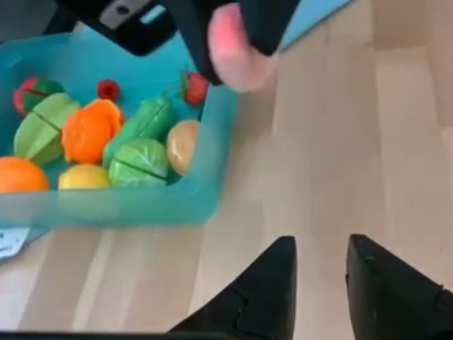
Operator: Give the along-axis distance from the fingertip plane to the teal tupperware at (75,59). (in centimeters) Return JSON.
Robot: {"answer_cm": 34.2}
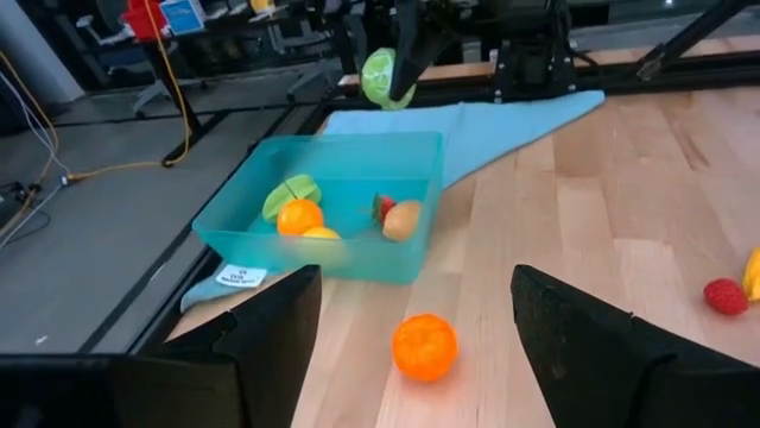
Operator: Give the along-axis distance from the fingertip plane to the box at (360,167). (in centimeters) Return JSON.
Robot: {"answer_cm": 41.3}
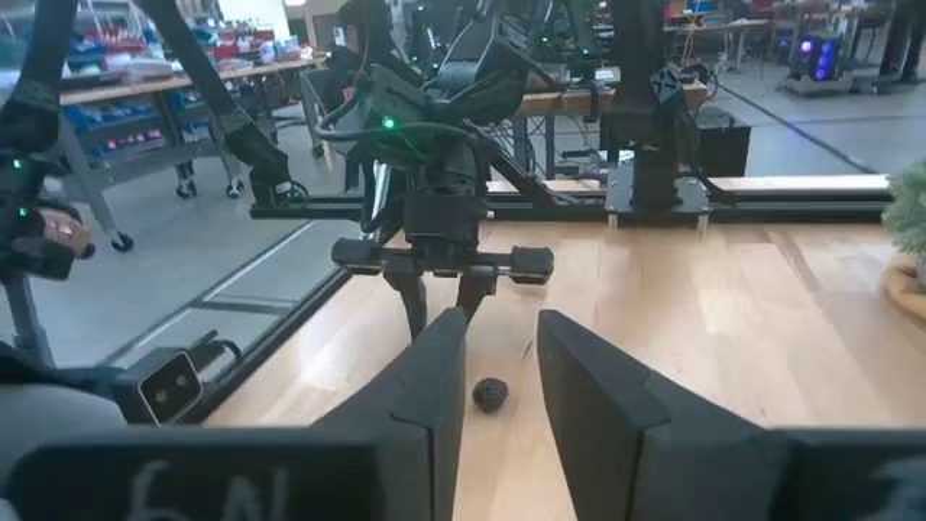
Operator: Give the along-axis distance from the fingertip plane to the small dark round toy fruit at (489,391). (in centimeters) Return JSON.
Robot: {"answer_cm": 18.0}
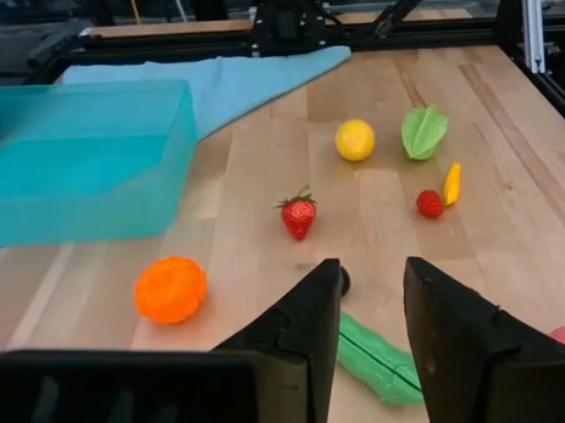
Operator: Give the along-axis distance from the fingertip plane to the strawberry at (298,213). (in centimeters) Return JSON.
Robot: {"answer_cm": 22.9}
